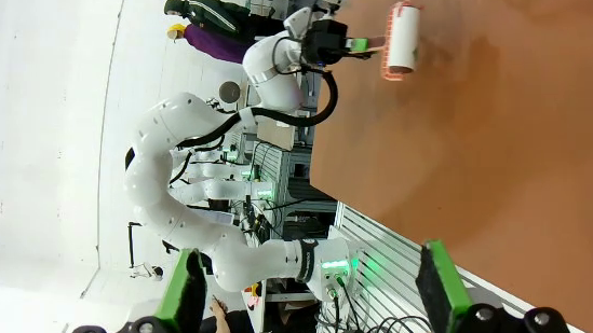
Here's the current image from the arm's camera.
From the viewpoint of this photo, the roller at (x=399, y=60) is 0.62 m away.
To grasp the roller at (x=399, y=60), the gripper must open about 0.05 m.
